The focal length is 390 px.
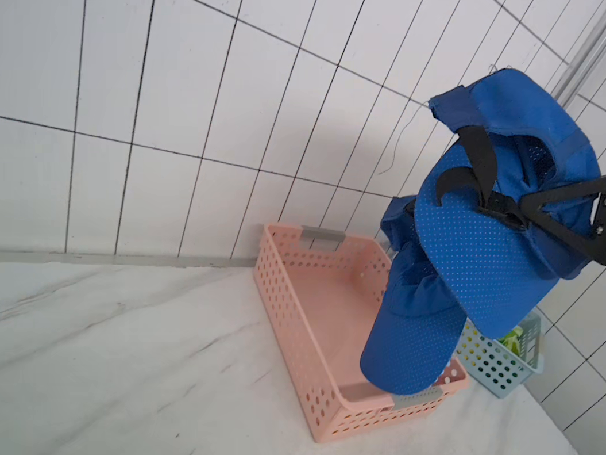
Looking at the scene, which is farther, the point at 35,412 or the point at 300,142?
the point at 300,142

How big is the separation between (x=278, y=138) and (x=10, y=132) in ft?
0.884

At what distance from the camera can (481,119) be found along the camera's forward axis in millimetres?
277

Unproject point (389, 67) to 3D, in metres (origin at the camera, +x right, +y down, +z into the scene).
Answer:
(0.124, -0.206, 0.548)

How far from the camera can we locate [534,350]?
23.61 inches

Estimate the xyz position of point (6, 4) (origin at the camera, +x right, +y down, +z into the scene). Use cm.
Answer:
(-22.3, -15.8, 36.0)

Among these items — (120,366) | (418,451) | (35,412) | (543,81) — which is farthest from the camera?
(543,81)

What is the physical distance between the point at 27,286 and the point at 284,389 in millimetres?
283

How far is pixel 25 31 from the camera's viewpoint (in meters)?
0.374

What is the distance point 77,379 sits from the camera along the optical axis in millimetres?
381

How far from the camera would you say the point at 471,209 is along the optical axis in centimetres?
29.0

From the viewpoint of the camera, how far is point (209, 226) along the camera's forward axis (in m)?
0.580

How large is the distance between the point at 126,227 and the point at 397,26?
1.373 ft

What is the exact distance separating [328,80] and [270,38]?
0.095 metres

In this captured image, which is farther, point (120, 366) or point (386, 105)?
point (386, 105)

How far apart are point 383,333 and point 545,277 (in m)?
0.161

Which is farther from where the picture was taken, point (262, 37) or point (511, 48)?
point (511, 48)

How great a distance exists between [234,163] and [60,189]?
18.7 centimetres

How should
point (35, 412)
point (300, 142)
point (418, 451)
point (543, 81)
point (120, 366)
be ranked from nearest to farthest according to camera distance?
1. point (35, 412)
2. point (120, 366)
3. point (418, 451)
4. point (300, 142)
5. point (543, 81)

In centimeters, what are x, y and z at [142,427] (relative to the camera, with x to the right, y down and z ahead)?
(-14.4, 17.2, 36.5)

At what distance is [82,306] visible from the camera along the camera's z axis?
0.447 metres

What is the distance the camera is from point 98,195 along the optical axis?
48.2 cm

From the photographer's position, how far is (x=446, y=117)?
29.6 centimetres
